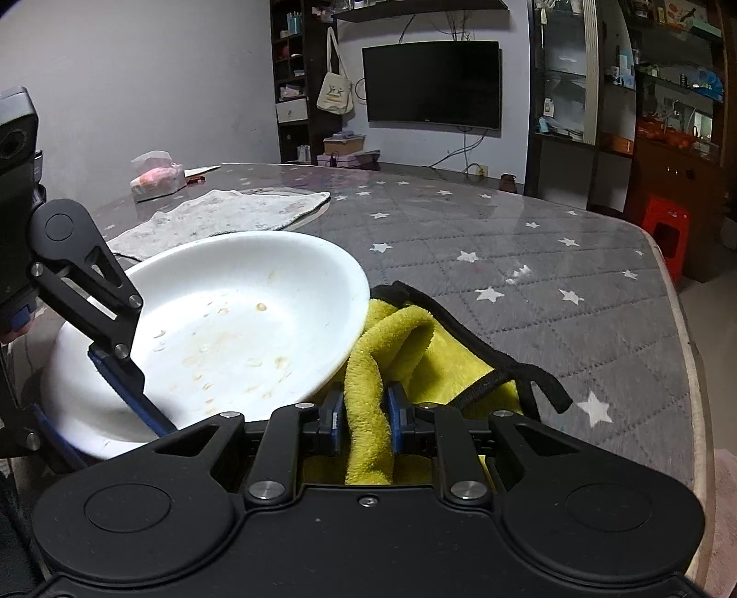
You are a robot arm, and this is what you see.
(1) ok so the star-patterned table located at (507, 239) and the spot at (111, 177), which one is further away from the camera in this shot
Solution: The spot at (111, 177)
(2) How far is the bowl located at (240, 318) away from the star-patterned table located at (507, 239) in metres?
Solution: 0.29 m
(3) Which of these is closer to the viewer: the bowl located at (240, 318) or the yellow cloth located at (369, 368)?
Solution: The yellow cloth
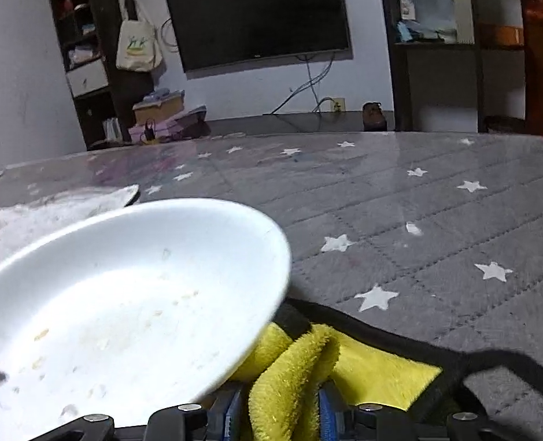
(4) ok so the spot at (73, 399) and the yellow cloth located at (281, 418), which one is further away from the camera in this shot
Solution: The spot at (73, 399)
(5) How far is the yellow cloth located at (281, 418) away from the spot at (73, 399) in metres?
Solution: 0.13 m
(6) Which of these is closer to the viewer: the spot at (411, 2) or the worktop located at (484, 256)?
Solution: The worktop located at (484, 256)
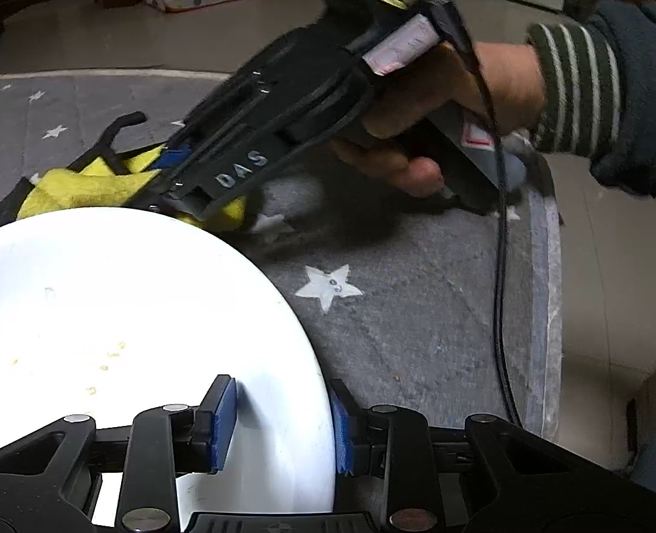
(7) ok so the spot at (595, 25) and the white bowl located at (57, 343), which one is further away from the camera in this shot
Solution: The spot at (595, 25)
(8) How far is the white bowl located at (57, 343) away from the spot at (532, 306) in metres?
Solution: 0.22 m
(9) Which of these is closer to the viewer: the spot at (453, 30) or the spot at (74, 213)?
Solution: The spot at (453, 30)
